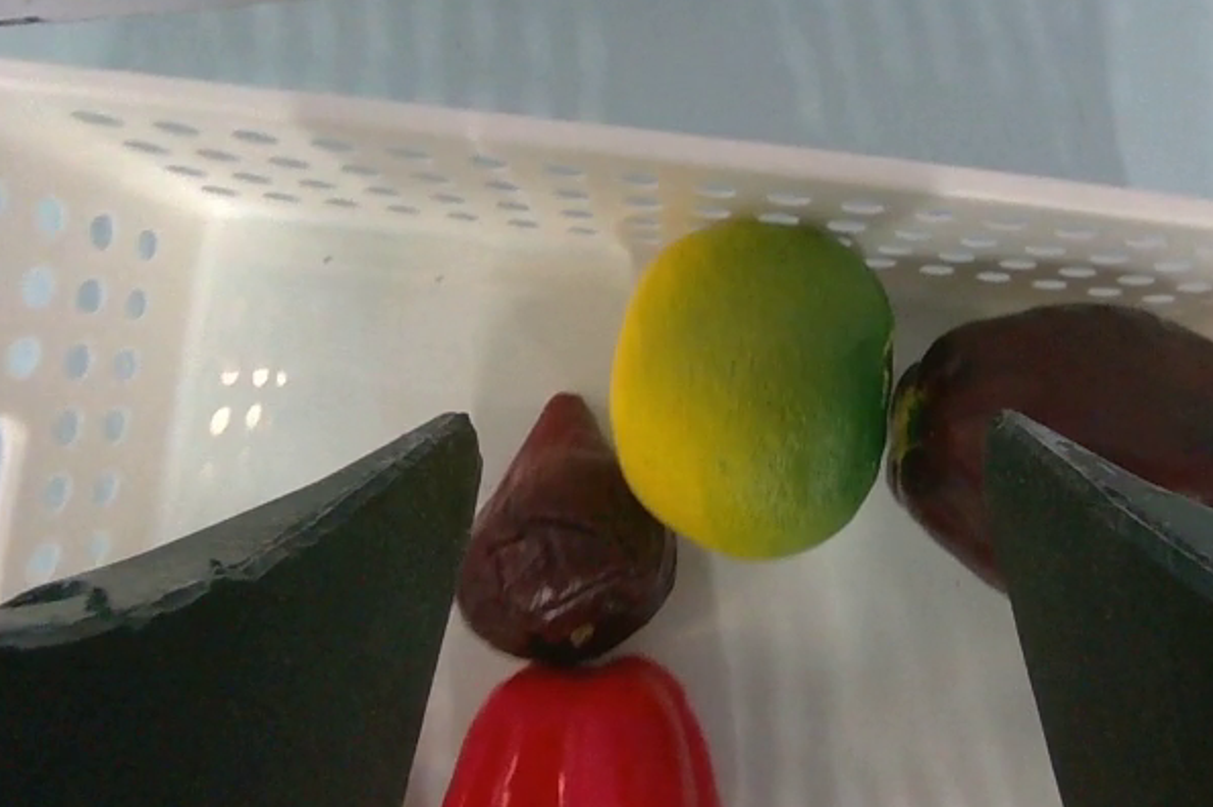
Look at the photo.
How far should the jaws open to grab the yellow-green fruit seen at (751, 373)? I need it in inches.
2.3

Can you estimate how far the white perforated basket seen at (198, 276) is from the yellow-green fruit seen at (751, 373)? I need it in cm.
15.7

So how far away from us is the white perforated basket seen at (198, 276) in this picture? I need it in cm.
23.0

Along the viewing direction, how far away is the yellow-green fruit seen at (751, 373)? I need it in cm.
17.3

